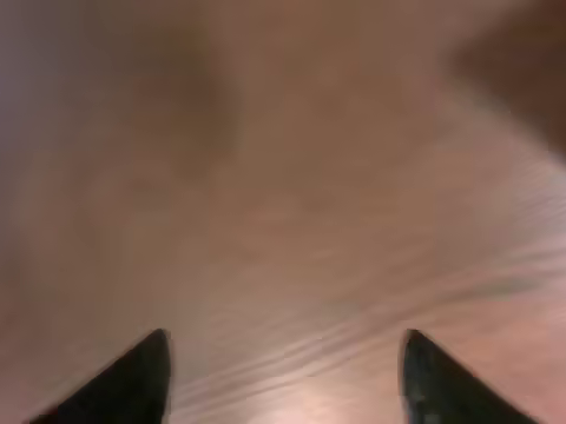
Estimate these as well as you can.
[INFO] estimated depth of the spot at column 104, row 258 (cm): 26
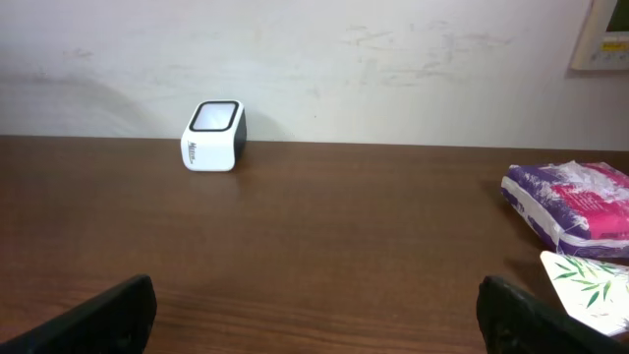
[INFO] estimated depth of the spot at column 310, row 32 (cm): 54
